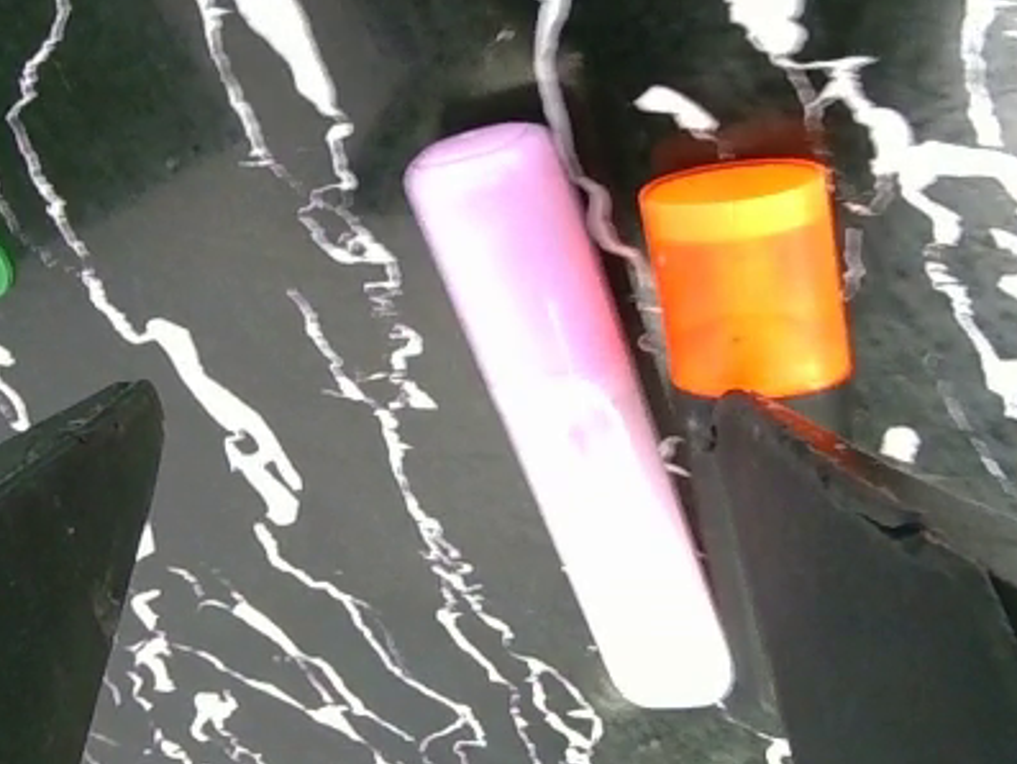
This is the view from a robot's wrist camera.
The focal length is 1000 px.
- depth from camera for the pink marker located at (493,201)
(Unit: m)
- 0.15 m.
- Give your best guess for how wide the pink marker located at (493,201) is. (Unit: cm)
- 2 cm.
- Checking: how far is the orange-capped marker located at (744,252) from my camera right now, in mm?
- 143 mm.
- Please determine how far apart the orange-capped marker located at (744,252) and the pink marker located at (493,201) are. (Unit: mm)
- 37 mm.
